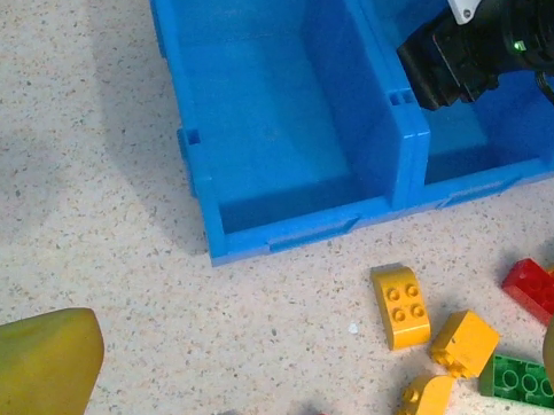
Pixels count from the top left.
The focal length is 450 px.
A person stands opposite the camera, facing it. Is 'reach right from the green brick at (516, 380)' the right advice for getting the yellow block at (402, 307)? Yes.
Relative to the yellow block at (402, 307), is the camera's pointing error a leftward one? Yes.
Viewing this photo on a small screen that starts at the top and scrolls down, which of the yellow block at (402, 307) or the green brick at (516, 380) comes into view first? The yellow block.
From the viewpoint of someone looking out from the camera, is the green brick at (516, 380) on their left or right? Right.
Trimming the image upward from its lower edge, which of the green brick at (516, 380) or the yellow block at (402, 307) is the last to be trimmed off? The yellow block.
